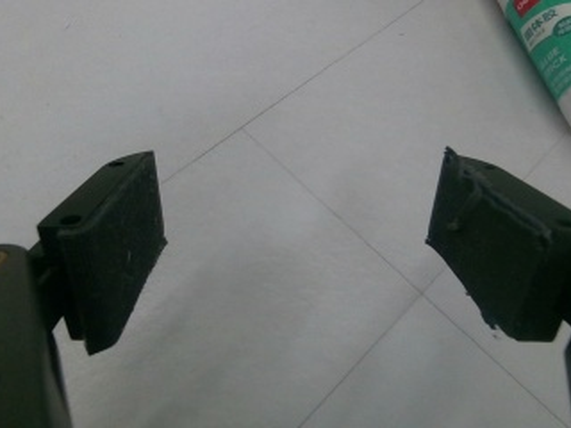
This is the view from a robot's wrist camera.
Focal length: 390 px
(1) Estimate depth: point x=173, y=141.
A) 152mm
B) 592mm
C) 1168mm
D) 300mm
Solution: A
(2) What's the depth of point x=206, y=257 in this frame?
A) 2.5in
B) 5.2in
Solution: B
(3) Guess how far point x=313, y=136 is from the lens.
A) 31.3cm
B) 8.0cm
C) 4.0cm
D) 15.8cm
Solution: D
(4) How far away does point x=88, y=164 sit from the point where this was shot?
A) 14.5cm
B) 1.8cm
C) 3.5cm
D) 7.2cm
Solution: A
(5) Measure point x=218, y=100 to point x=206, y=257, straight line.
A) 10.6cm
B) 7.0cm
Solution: B
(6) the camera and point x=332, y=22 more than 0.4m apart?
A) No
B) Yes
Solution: A
